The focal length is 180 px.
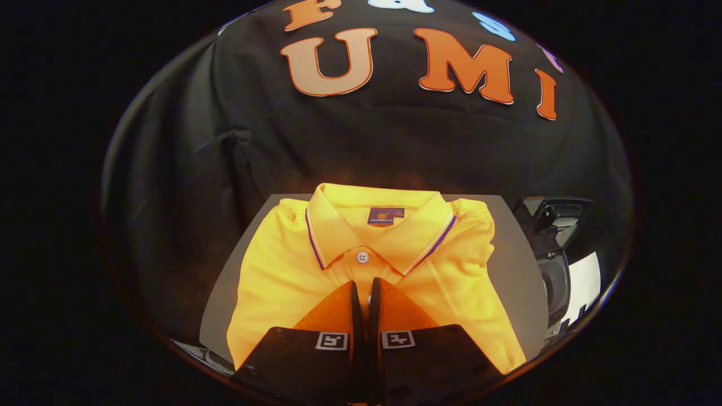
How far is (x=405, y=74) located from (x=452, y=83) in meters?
0.153

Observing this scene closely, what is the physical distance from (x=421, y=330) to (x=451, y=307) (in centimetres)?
7.5

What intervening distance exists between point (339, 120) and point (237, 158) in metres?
0.497

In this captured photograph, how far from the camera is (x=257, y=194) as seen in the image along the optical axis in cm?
78.1

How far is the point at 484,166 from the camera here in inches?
22.59

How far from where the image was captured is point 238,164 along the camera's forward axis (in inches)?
25.50

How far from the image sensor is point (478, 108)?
1.415ft

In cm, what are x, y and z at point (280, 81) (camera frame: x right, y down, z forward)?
(-30.6, -51.1, 43.5)

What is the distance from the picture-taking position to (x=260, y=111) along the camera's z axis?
20.76 inches

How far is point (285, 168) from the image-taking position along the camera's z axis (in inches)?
28.51

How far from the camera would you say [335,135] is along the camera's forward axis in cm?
59.3

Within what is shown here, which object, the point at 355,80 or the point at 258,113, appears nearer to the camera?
the point at 355,80

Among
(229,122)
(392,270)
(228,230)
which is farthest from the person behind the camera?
(228,230)

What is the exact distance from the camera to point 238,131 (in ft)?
1.874

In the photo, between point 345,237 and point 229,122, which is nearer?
point 345,237

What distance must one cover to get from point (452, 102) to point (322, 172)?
579 mm

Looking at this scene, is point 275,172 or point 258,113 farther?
point 275,172

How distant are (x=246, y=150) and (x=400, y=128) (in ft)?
2.134

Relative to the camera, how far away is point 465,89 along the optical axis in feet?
1.287

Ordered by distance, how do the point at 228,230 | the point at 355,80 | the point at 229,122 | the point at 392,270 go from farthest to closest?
the point at 228,230, the point at 229,122, the point at 355,80, the point at 392,270

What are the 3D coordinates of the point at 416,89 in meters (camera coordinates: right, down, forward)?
(0.157, -0.415, 0.435)

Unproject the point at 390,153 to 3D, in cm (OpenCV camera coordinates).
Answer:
(8.6, -21.3, 61.6)

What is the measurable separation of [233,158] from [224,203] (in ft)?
0.766
